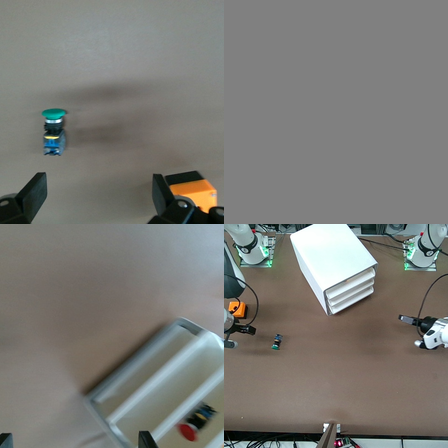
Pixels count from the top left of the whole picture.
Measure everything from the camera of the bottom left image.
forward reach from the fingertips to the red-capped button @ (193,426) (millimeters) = 239
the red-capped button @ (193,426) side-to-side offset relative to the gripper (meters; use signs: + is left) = -0.21
